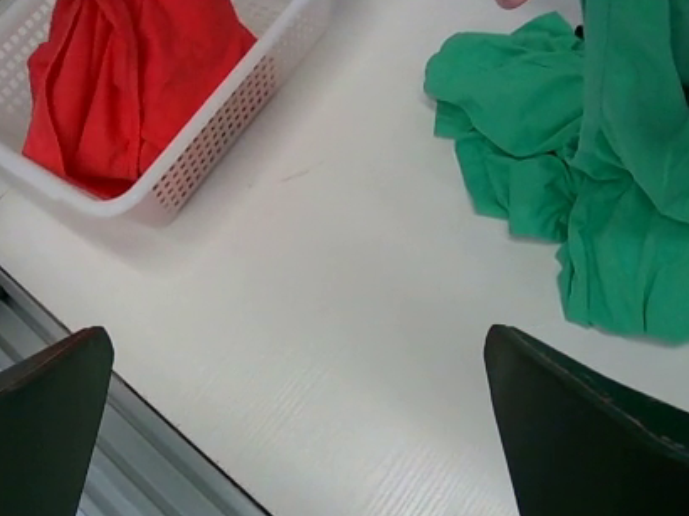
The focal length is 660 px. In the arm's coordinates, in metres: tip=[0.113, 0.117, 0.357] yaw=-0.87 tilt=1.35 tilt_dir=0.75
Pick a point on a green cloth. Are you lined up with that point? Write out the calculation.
Green cloth: at (592, 143)
Where the gripper would land if lowered straight down: (401, 513)
Gap right in the image ~ 0.141 m
Gap up in the image ~ 0.201 m
Image right, in the arm's axes = (cos(yaw), sin(yaw)) = (cos(-0.87), sin(-0.87)) = (0.645, -0.764)
Image up, in the arm's axes = (-sin(yaw), cos(yaw)) = (0.764, 0.645)
Move = gap right * image right + gap up * image up = 0.141 * (0.645, -0.764) + 0.201 * (0.764, 0.645) = (0.245, 0.022) m
New position = tip + move = (0.113, 0.117) + (0.245, 0.022) = (0.358, 0.139) m
Length of the move = sqrt(0.245**2 + 0.022**2) = 0.246 m
Lined up (within 0.02 m)? 0.246 >= 0.02, so no
